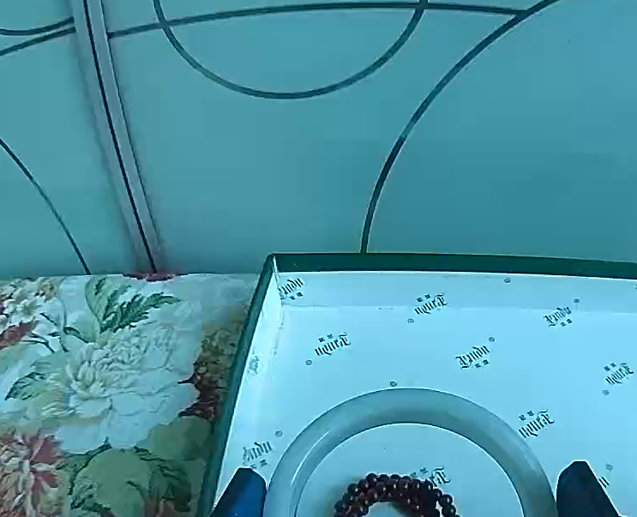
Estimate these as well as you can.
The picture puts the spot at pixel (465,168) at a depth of 30 cm.
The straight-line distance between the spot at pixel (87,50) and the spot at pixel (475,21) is 22 cm.
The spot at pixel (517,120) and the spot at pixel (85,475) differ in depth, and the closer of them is the spot at pixel (85,475).
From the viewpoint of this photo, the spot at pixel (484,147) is 29 cm away.
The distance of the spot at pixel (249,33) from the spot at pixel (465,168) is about 15 cm.
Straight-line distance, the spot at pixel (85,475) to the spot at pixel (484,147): 28 cm.
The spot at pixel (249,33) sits 27 cm from the camera.
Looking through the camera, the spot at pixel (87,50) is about 28 cm away.
